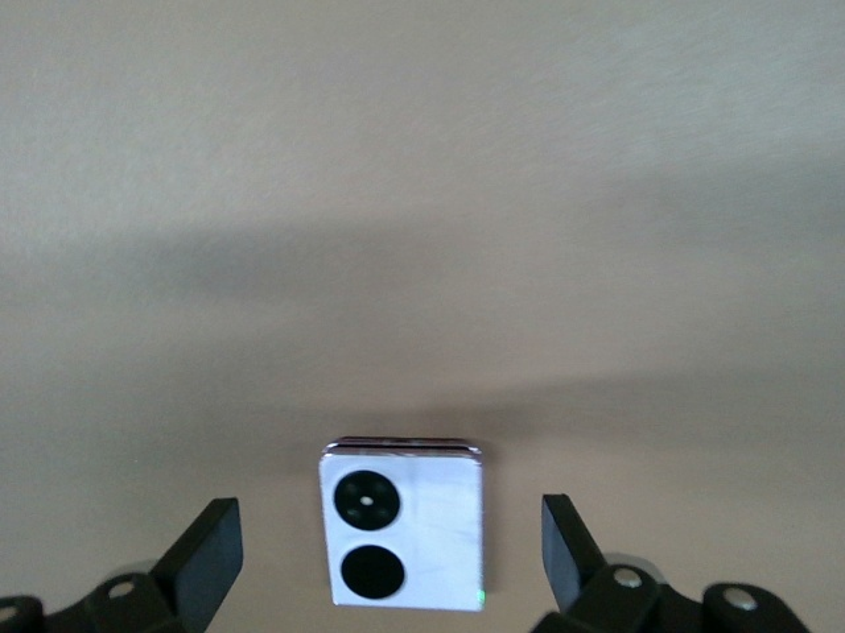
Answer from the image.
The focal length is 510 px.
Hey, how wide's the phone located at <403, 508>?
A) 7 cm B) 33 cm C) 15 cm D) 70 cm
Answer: A
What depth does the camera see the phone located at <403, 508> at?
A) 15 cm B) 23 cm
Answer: B
